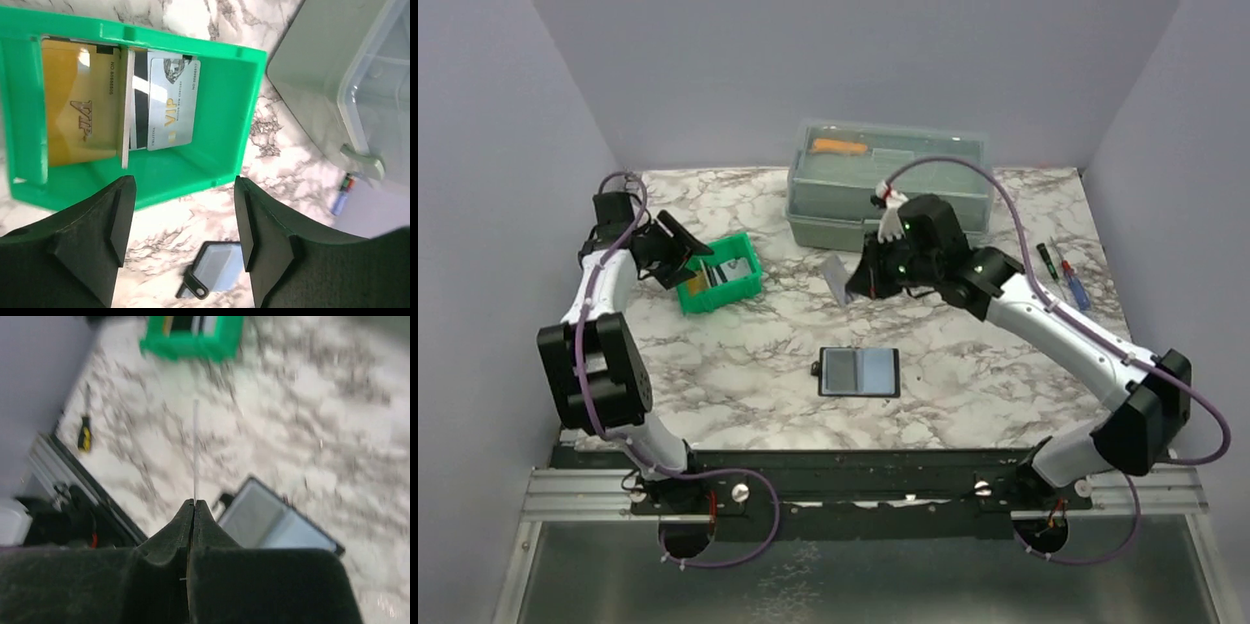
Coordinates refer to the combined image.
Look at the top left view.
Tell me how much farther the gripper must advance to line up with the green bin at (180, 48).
70mm

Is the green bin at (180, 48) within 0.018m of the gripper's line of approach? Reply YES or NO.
NO

